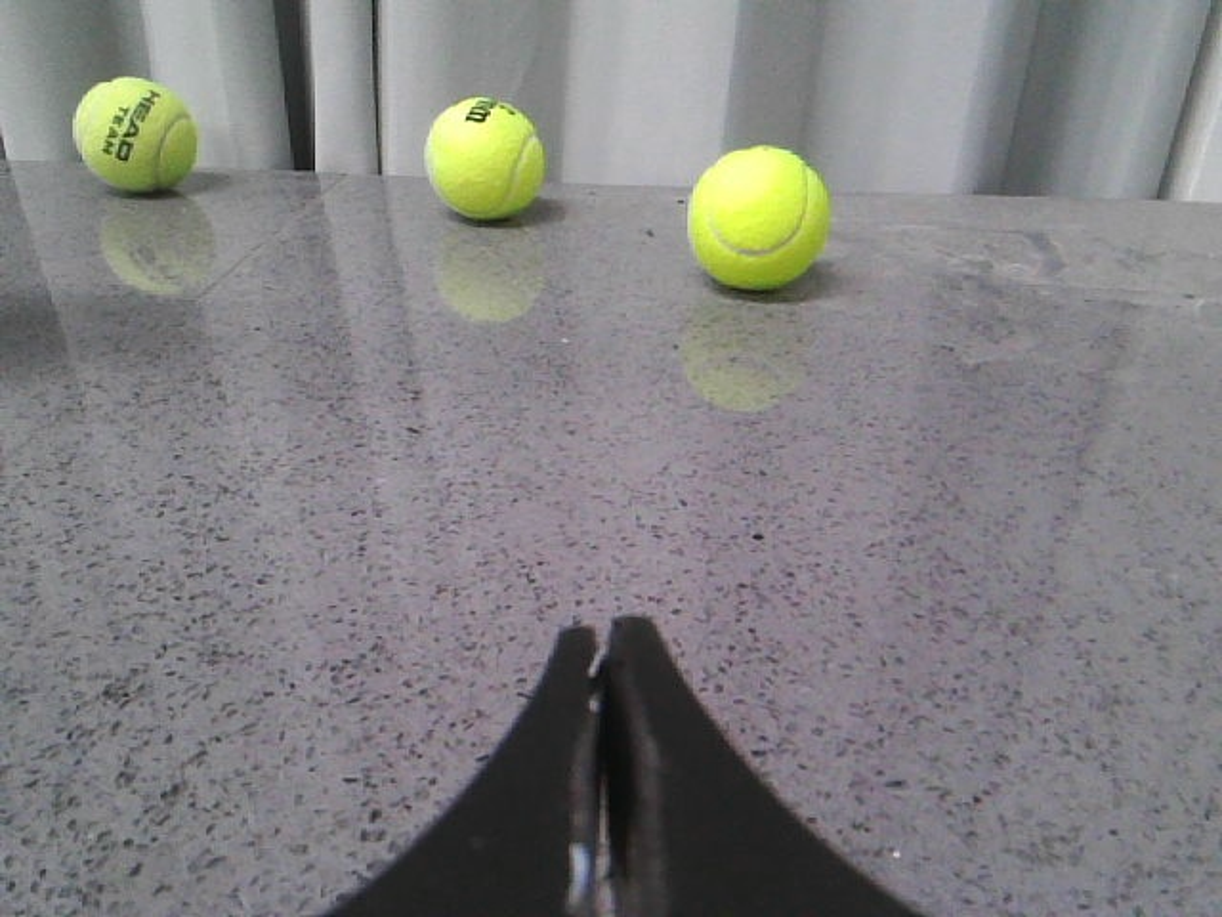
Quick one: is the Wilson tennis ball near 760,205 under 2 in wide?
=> no
